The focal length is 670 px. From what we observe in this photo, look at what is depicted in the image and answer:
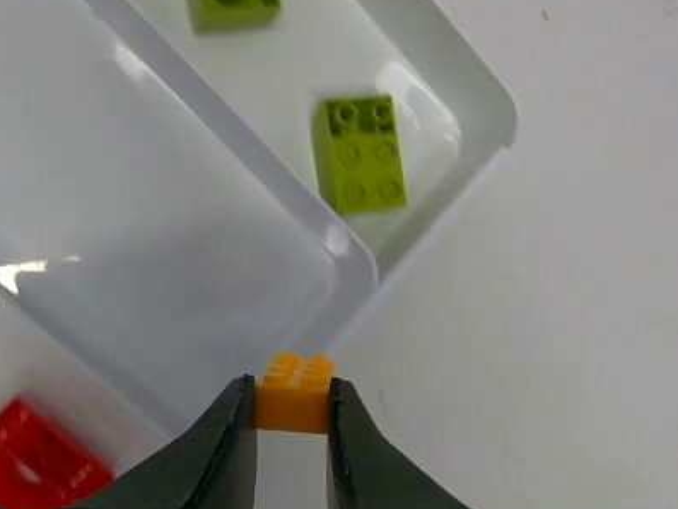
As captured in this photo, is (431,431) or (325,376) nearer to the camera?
(325,376)

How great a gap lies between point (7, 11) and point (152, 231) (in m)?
0.10

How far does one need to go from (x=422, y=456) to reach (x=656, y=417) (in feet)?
0.48

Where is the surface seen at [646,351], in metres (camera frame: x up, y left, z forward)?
(-0.053, -0.166, 0.362)

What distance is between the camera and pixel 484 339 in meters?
0.32

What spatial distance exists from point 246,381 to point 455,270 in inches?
7.75

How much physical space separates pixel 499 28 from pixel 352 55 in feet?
0.27

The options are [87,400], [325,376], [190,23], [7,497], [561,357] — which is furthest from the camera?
[561,357]

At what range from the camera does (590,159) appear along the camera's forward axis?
35.1 cm

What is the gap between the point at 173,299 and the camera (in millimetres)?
265

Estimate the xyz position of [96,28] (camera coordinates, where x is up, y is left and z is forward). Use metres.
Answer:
(0.086, 0.093, 0.259)

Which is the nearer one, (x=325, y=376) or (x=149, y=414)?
(x=325, y=376)

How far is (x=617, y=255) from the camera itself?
1.169ft

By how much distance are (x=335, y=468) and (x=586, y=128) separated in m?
0.30

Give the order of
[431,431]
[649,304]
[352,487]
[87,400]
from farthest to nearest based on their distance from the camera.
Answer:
[649,304] → [431,431] → [87,400] → [352,487]

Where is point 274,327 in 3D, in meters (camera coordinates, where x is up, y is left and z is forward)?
(-0.031, 0.028, 0.281)

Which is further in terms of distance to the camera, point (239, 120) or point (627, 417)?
point (627, 417)

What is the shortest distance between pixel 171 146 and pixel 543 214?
18.4cm

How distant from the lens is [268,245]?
281 mm

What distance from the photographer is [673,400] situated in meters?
0.37

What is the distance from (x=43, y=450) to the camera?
0.754 ft

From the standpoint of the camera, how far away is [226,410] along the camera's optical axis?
0.385 ft

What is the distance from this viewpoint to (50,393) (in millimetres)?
247
